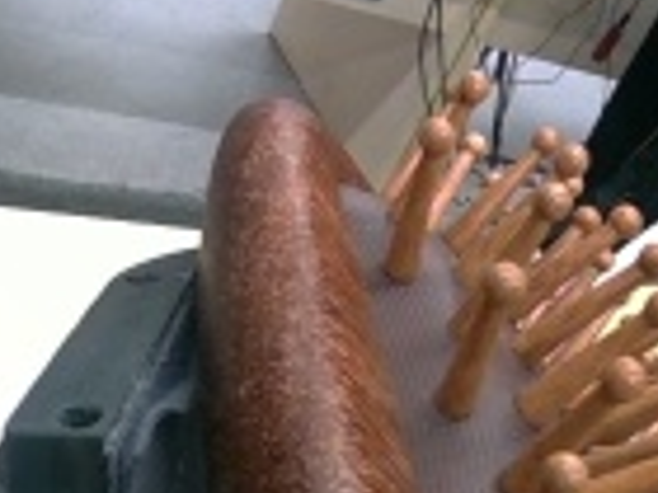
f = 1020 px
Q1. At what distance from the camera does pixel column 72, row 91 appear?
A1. 5.3 feet

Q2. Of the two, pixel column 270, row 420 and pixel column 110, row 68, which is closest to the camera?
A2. Pixel column 270, row 420

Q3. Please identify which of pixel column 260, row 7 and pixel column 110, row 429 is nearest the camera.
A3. Pixel column 110, row 429

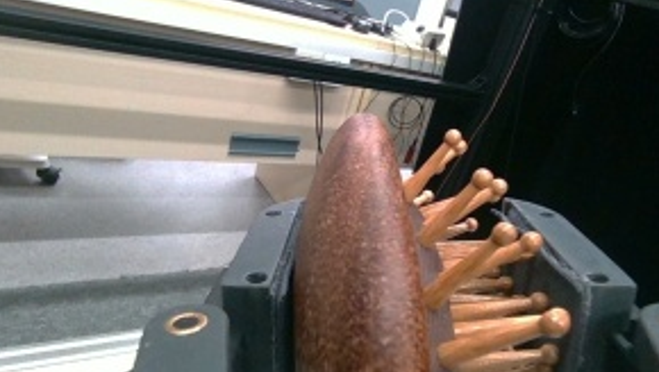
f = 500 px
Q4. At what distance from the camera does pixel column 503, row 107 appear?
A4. 4.2 feet

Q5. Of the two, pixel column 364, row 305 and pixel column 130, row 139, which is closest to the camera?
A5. Pixel column 364, row 305

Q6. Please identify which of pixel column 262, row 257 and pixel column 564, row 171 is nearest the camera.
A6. Pixel column 262, row 257

